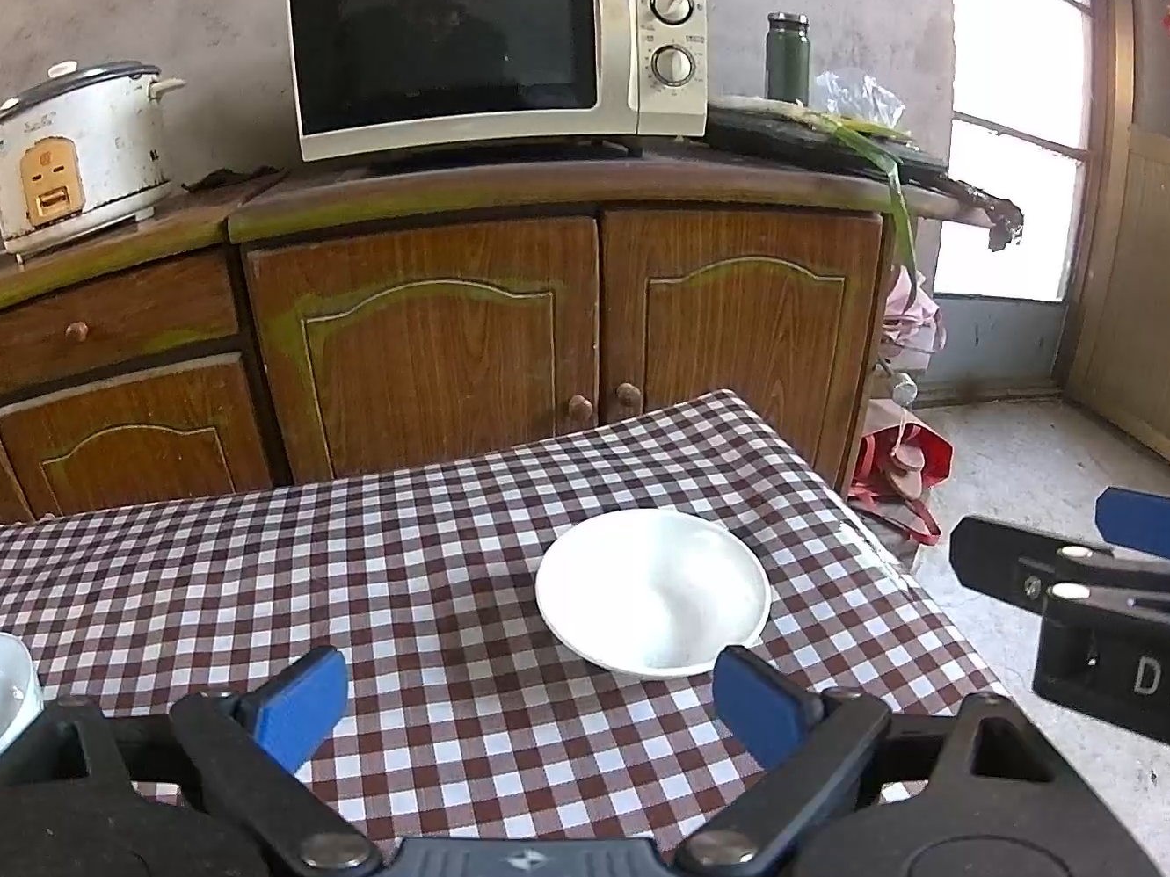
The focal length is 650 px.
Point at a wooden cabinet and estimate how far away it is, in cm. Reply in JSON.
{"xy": [447, 346], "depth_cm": 68.5}
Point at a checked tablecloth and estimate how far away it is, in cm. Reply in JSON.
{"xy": [377, 575], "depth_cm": 49.4}
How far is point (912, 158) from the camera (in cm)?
65.2
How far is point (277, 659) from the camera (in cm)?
42.8
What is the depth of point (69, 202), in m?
0.59
